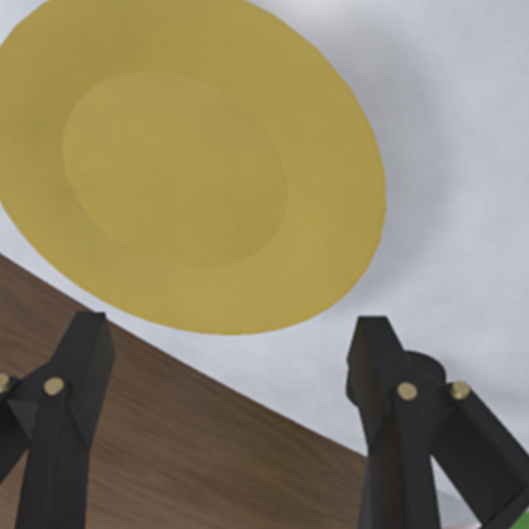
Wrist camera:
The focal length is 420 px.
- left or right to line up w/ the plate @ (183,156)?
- That's left.
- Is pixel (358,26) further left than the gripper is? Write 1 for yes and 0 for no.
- 0
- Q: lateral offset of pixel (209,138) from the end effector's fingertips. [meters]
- Just about 0.013 meters left.
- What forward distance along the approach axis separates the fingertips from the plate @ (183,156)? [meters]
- Approx. 0.136 meters.
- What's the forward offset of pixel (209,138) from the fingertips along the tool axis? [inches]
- 5.1 inches more.
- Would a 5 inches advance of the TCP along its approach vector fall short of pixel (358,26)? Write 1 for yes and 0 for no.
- 0
